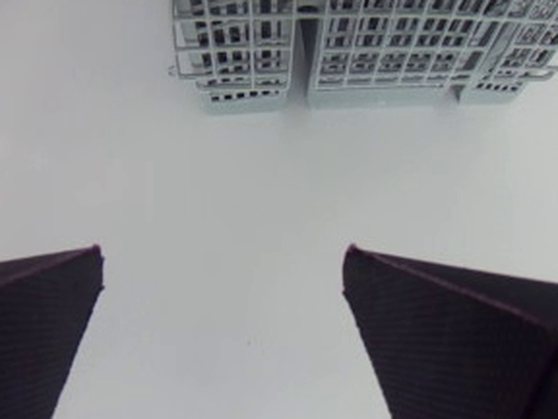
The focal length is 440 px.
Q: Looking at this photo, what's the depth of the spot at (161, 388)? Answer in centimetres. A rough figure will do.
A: Its depth is about 21 cm.
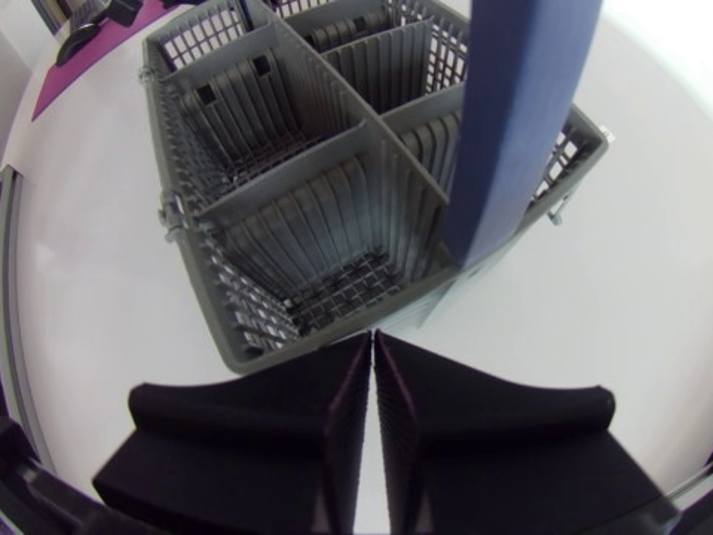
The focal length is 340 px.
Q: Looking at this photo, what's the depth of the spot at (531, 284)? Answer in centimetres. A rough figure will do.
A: Its depth is about 20 cm.
